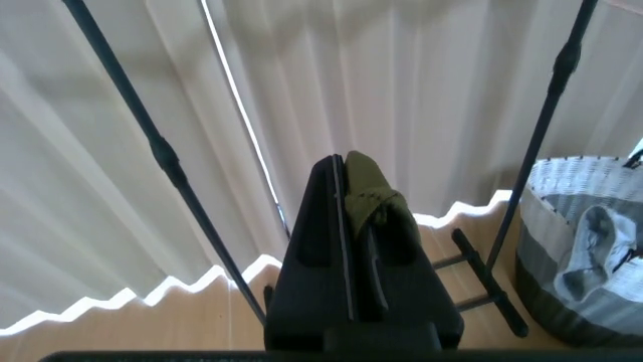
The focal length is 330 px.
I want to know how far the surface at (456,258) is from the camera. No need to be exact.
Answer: 1.16 metres
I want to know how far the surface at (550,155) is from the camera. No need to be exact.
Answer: 1.14 metres
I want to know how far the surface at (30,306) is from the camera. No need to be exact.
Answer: 1.18 metres
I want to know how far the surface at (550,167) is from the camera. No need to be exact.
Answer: 0.85 metres
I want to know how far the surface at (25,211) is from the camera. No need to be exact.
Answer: 0.89 metres
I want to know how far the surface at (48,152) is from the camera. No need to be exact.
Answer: 0.80 metres
